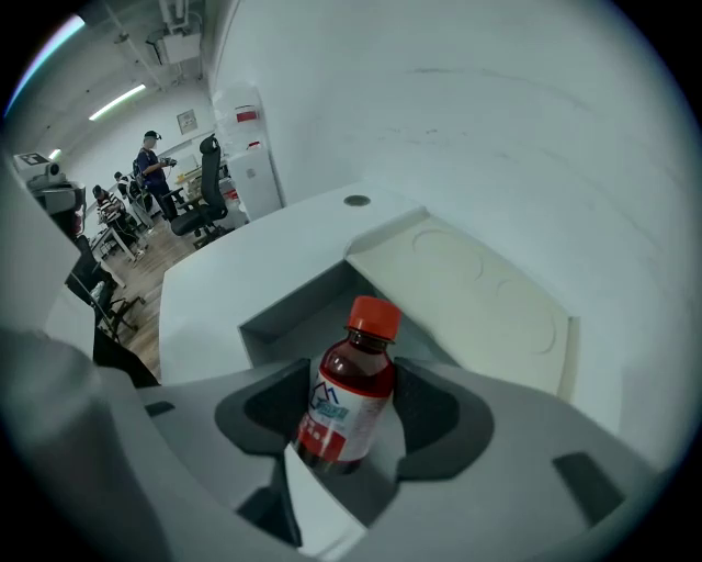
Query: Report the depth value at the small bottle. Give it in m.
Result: 0.071
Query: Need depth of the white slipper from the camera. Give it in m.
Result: Not visible.
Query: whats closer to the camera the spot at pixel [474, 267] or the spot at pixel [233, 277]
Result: spot at pixel [474, 267]
